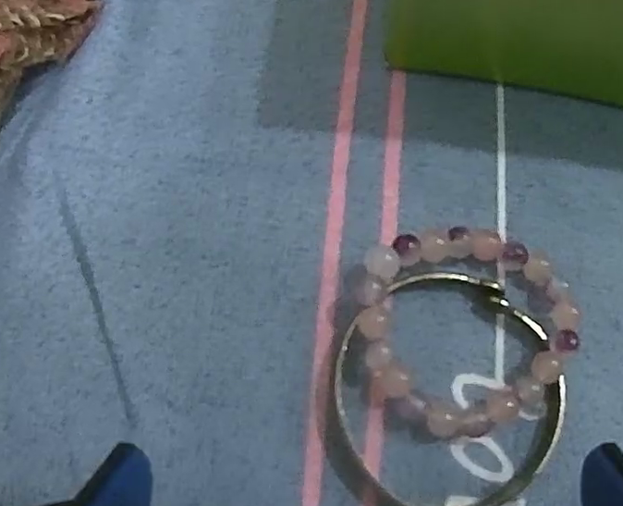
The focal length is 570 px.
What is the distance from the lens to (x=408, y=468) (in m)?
0.13

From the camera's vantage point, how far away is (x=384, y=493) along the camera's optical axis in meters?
0.13

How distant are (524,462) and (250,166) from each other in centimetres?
10.6

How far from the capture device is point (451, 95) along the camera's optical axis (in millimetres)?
161

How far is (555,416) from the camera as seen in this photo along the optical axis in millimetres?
133

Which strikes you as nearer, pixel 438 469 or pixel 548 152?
pixel 438 469

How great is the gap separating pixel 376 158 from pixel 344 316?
4.5cm

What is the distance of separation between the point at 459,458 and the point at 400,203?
6.8cm

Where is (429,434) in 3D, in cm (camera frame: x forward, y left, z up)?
(13.3, -2.9, -4.4)

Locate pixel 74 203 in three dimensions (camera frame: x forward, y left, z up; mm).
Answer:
(149, 66, 15)

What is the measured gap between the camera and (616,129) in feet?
0.52

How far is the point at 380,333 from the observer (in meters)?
0.14

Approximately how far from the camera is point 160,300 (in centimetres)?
14.2

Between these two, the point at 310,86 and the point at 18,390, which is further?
the point at 310,86

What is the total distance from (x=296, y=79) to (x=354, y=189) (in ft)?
0.13

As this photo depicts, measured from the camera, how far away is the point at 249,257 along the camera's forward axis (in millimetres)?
146

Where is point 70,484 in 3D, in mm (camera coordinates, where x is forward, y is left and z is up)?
(128, 63, -58)

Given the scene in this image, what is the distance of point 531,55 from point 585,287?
67 millimetres

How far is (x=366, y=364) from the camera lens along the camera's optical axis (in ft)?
0.44

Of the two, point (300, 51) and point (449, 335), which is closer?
point (449, 335)

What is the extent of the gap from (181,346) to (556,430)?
98 millimetres
